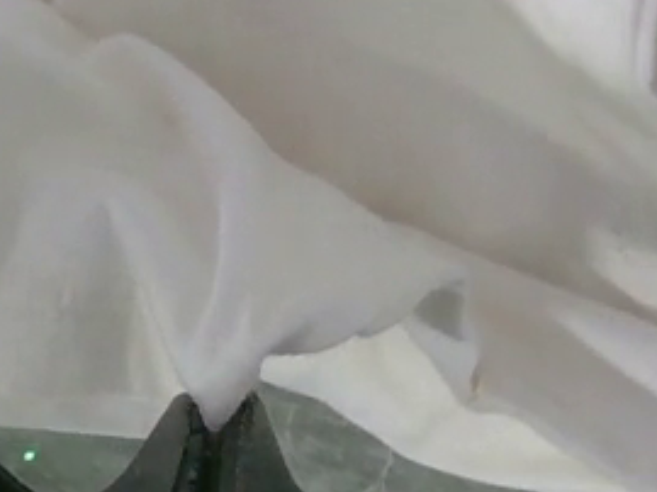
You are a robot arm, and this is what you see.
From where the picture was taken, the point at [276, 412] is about twenty-eight centimetres away.
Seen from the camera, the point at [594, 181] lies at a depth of sixteen centimetres.
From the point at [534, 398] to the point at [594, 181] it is four centimetres.
